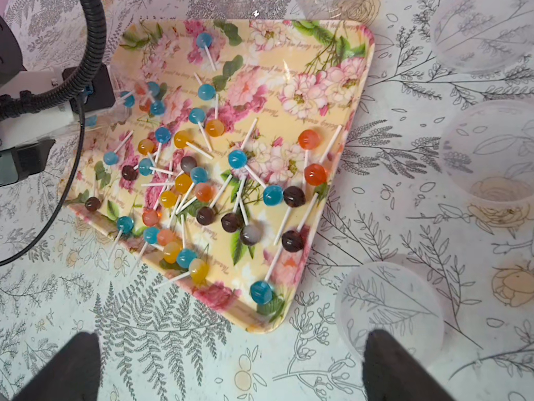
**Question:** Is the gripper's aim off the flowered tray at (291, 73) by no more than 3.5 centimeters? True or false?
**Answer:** false

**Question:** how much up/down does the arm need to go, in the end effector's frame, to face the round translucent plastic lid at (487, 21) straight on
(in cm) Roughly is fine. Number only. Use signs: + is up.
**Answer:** 6

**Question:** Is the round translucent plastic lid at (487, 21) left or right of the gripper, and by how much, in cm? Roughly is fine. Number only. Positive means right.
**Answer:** 16

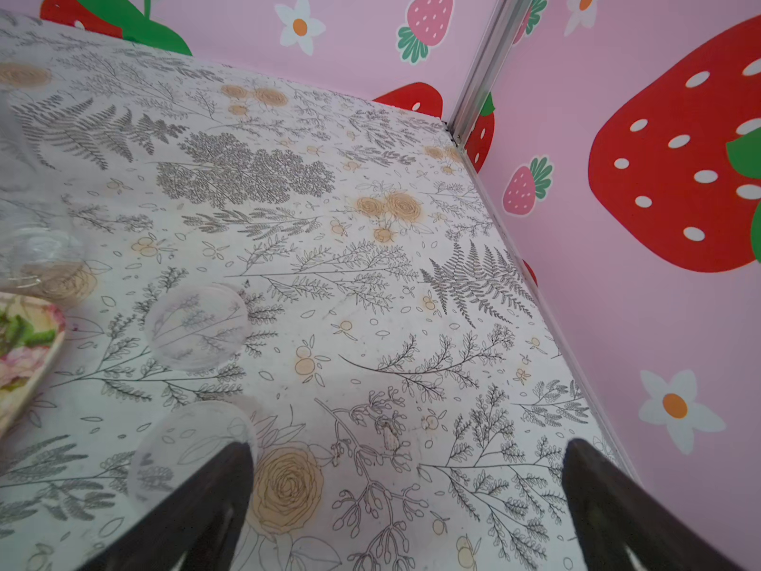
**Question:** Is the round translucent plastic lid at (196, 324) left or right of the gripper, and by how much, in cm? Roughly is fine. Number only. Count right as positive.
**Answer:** -14

